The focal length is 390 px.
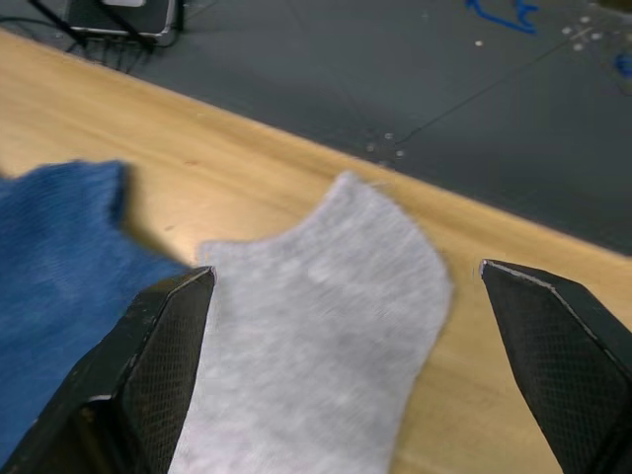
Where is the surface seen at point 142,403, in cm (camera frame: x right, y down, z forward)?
(-2.9, 2.7, 6.2)

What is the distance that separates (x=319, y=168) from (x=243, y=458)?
0.113 metres

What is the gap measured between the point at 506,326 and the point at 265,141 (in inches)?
4.38

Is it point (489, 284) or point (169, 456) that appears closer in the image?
point (169, 456)

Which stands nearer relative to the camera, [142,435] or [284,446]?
[142,435]

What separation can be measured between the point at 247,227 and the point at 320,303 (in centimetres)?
4.1

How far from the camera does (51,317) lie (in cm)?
14.2

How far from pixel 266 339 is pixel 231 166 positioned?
0.070 m

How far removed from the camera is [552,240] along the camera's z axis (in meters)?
0.148

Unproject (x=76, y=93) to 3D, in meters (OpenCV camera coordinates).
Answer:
(-0.104, -0.061, 0.163)

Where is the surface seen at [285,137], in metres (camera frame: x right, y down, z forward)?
(-0.013, -0.040, 0.157)

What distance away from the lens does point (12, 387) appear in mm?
141

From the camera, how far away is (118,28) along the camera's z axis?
0.782m

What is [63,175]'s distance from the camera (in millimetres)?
147

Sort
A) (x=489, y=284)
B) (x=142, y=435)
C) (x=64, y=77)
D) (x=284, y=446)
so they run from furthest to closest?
(x=64, y=77)
(x=284, y=446)
(x=489, y=284)
(x=142, y=435)

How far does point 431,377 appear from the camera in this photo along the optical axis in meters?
0.142

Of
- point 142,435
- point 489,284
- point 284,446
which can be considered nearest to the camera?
point 142,435

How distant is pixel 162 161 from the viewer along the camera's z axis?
0.518ft

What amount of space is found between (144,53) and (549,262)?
94.0 centimetres

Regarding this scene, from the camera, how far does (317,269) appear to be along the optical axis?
5.75 inches

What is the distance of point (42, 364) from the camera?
0.142 metres

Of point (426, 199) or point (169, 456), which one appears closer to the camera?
point (169, 456)

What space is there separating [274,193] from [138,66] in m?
0.867
